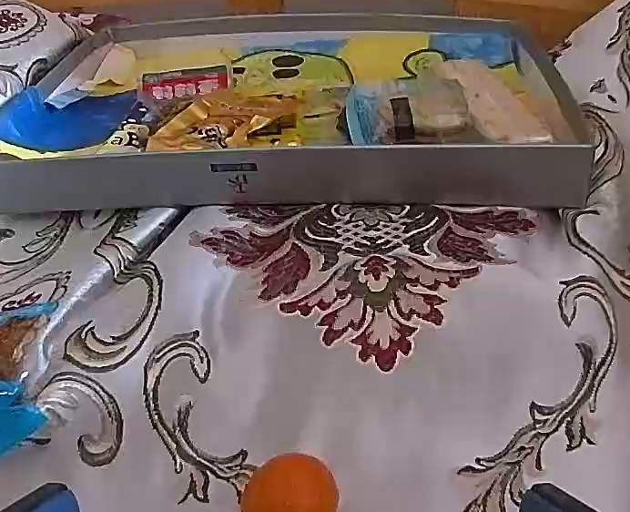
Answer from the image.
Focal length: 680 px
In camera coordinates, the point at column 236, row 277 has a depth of 0.317 metres.
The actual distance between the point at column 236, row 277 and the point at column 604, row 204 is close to 0.188 metres.
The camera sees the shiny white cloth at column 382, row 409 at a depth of 0.269 metres.
